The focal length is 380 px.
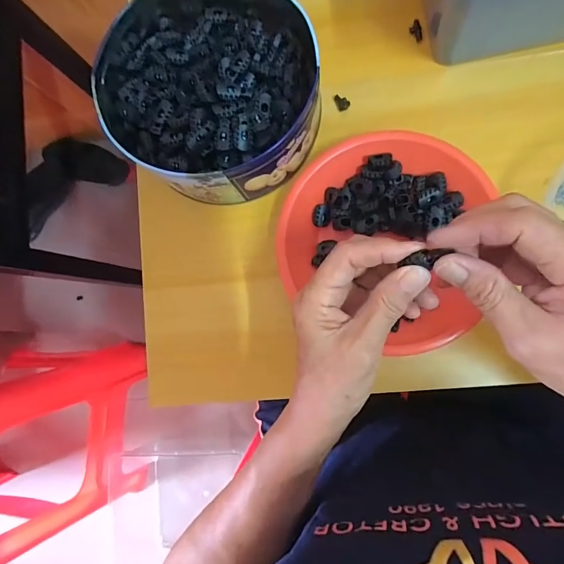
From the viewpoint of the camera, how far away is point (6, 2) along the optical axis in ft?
1.642

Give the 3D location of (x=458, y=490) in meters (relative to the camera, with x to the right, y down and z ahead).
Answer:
(0.158, 0.185, 0.332)

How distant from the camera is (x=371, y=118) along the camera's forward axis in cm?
37.5

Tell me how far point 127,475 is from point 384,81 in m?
0.920

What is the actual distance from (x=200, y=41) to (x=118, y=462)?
0.826 m

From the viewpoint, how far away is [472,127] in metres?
0.360

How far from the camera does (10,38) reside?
50.0cm

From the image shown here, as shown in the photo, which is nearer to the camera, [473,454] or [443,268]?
[443,268]

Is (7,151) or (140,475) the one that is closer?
(7,151)

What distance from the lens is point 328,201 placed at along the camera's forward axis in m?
0.348

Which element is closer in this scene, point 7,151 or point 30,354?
point 7,151

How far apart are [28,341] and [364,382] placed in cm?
95.1

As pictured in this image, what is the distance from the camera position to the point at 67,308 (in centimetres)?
97.2

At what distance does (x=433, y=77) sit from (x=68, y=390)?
2.542 feet

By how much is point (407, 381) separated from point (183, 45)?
14.94 inches

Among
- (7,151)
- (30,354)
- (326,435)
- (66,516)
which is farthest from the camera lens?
(30,354)

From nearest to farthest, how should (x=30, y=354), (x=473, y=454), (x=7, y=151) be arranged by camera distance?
(x=473, y=454)
(x=7, y=151)
(x=30, y=354)

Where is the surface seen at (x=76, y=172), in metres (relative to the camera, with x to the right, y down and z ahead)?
(-0.571, -0.307, 1.064)

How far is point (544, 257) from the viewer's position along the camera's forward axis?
0.179 m

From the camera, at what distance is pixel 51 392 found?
0.694 meters

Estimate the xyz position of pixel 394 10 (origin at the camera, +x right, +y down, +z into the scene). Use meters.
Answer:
(0.113, -0.274, 0.368)

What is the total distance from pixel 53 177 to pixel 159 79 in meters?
0.838

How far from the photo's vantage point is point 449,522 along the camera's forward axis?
21.5 centimetres
